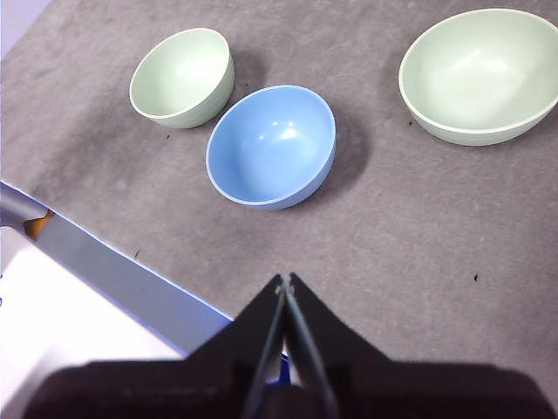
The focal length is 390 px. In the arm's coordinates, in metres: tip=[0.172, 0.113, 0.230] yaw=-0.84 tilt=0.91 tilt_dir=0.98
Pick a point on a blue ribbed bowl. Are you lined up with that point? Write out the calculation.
Blue ribbed bowl: pixel (272, 144)
Where the gripper would land if lowered vertically: (363, 367)
Offset right in the image: about -0.080 m
Offset up in the image: about 0.233 m
Image right, in the arm's axes = (cos(yaw), sin(yaw)) = (cos(-0.84), sin(-0.84)) = (0.667, -0.745)
Image up, in the arm's axes = (-sin(yaw), cos(yaw)) = (0.745, 0.667)
Move = offset right * image right + offset up * image up = -0.080 * (0.667, -0.745) + 0.233 * (0.745, 0.667) = (0.120, 0.215) m
Target = tip + move = (0.172, 0.113) + (0.120, 0.215) = (0.292, 0.328) m
Length of the move = sqrt(0.120^2 + 0.215^2) = 0.246 m
Lined up (within 0.02 m)? 0.246 >= 0.02, so no
